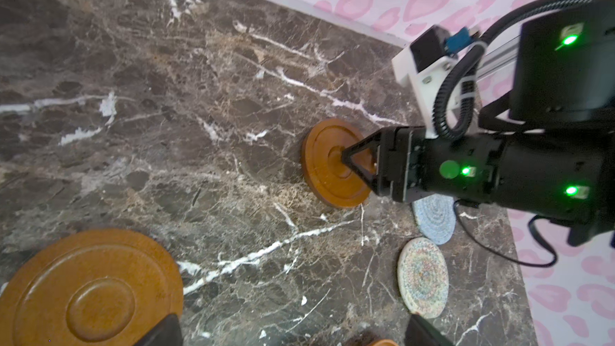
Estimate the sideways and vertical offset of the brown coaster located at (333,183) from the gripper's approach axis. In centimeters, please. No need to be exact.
5 cm to the right, 3 cm down

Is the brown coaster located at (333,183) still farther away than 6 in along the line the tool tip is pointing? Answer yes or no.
yes

